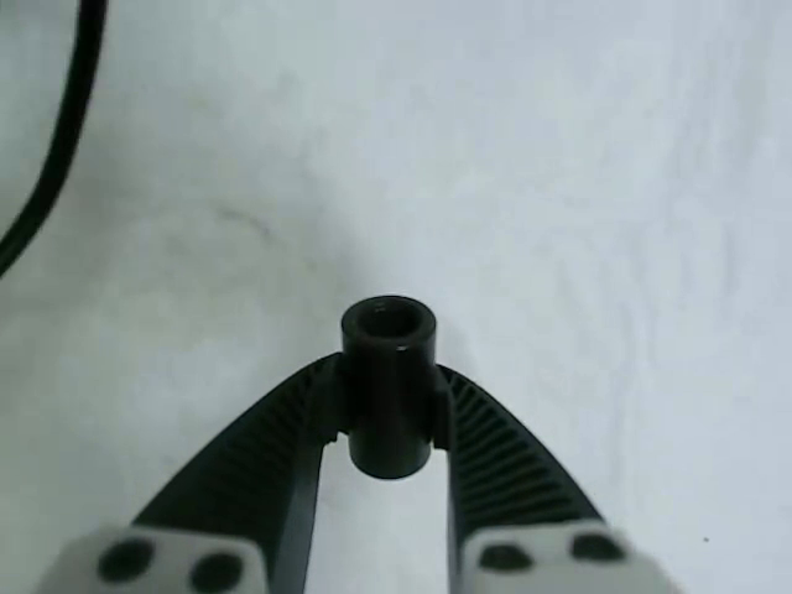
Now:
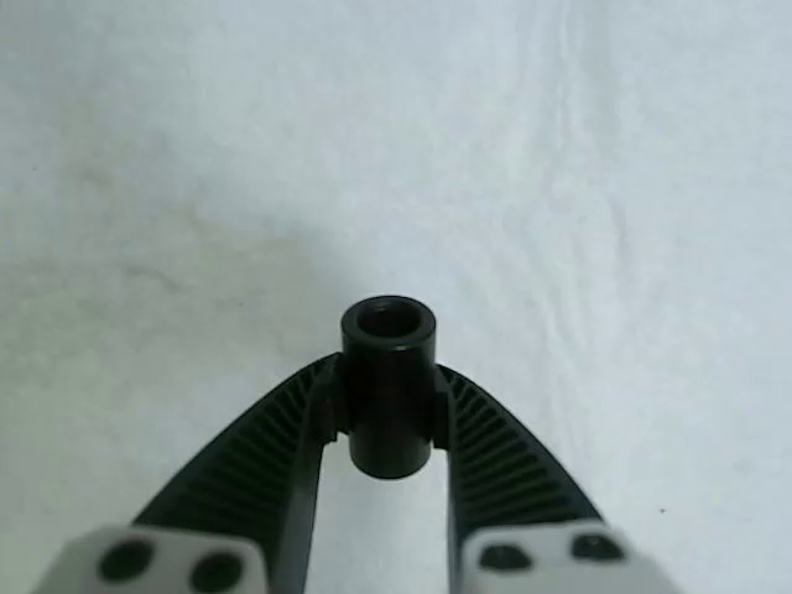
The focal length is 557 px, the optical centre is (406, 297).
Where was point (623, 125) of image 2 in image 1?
[754, 159]
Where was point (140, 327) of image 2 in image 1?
[224, 274]
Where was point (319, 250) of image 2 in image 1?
[425, 229]
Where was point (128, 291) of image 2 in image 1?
[218, 235]
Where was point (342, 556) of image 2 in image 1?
[382, 535]
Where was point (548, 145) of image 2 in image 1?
[678, 165]
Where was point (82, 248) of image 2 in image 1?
[178, 181]
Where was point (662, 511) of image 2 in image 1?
[702, 540]
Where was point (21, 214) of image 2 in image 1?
[119, 134]
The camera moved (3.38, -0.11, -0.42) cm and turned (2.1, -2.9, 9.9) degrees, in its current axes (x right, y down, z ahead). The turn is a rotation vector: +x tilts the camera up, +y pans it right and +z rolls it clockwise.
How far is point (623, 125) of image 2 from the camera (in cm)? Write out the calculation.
Match in image 1: (754, 159)
Lens distortion: small
Without the rotation = (754, 159) rotated by (-2.1, 2.9, -9.9) degrees = (762, 115)
Parallax in x = 762 - 623 = 139 px
Pixels from centre = 762 - 406 = 356 px
Depth = (focal length * move right - pixels from centre * move ahead) / parallax = (557 * 3.38 - 356 * (-0.42)) / 139 = (1882.66 - (-149.52)) / 139 = 2032.18 / 139 = 14.6 cm
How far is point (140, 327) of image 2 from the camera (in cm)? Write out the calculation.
Match in image 1: (224, 274)
Lens distortion: small
Without the rotation = (224, 274) rotated by (-2.1, 2.9, -9.9) degrees = (255, 323)
Parallax in x = 255 - 140 = 115 px
Pixels from centre = 255 - 406 = -151 px
Depth = (focal length * move right - pixels from centre * move ahead) / parallax = (557 * 3.38 - (-151) * (-0.42)) / 115 = (1882.66 - 63.42) / 115 = 1819.24 / 115 = 15.8 cm
